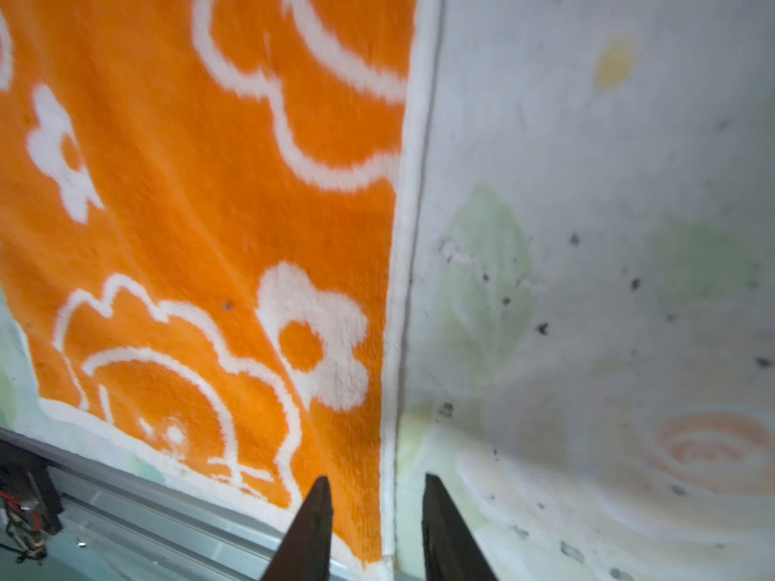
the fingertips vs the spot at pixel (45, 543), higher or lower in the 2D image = higher
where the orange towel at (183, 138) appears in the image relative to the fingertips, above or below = above
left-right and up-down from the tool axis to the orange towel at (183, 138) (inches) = left by 2.6; up by 3.4
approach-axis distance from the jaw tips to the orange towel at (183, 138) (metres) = 0.068
